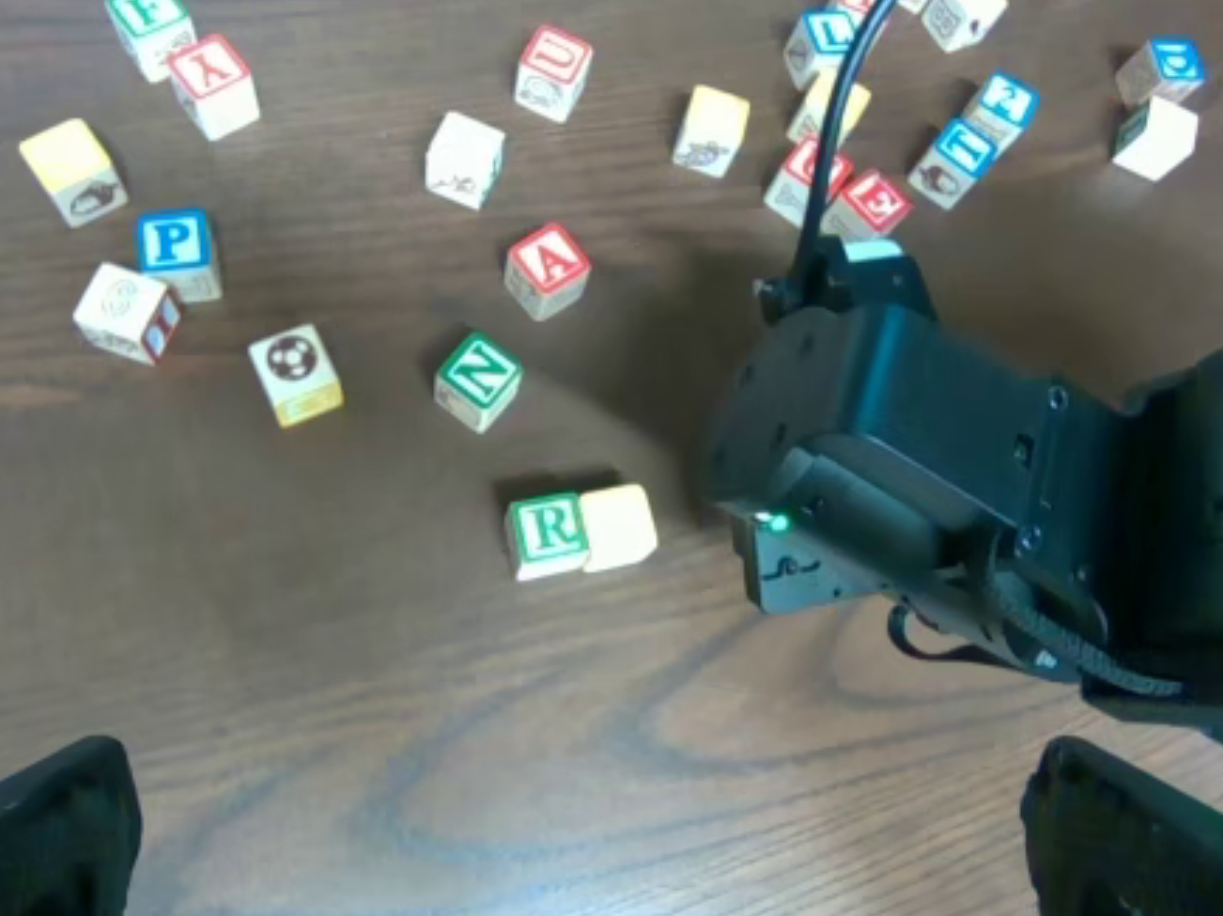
### Tell me if the pale yellow-faced cube located at (63, 153) would slide into a 2 centimeters opening without touching the sides. Reply YES or NO.
NO

### Say the depth of the pale yellow-faced cube located at (63, 153). Give it in centimetres.
I'd estimate 40.7 centimeters.

### For this image, determine the depth of the blue-numbered wooden cube located at (176, 238). Give it in centimetres.
About 40.4 centimeters.

### gripper aperture needed for the blue-numbered wooden cube located at (176, 238) (centimetres)?
I'd say 3.2 centimeters.

### Estimate the distance that separates the pale yellow-faced cube located at (63, 153) and the blue-numbered wooden cube located at (176, 238). Give it in centimetres.
Somewhere around 6.6 centimeters.

